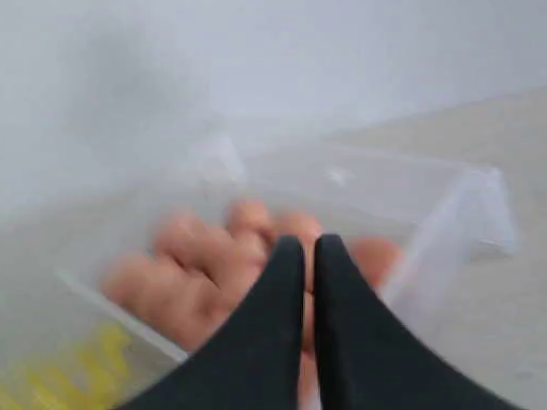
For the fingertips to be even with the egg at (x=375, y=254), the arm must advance 233 millimeters.
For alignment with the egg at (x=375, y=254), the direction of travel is right.
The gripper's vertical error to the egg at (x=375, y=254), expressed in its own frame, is 151 millimeters down.
